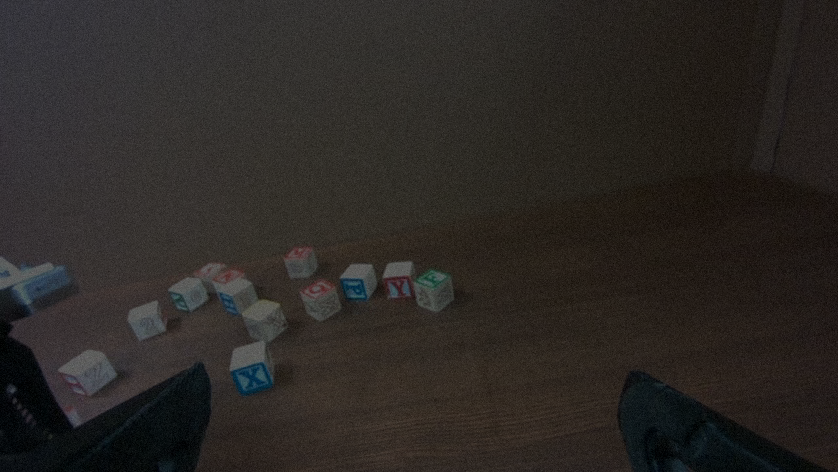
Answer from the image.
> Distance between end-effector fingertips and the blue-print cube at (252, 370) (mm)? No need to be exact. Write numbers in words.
Three hundred sixteen millimetres
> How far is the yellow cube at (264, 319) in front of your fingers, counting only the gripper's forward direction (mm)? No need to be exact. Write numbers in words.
Two hundred eighty-three millimetres
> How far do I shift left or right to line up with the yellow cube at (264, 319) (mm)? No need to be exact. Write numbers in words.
Left one hundred fifty-five millimetres
